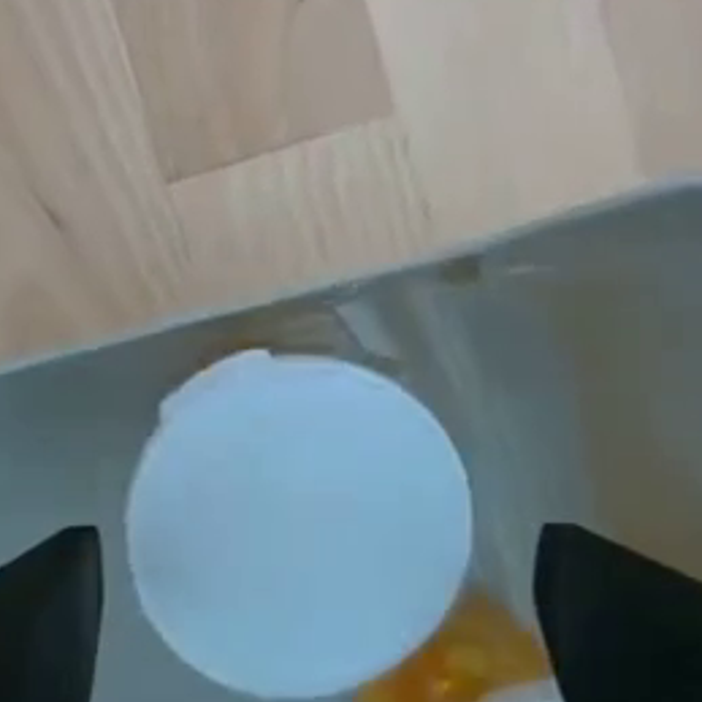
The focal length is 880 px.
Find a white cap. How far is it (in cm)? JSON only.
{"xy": [296, 510], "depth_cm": 11.1}
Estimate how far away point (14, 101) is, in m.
0.167
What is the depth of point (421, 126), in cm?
17.4
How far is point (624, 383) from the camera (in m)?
0.157
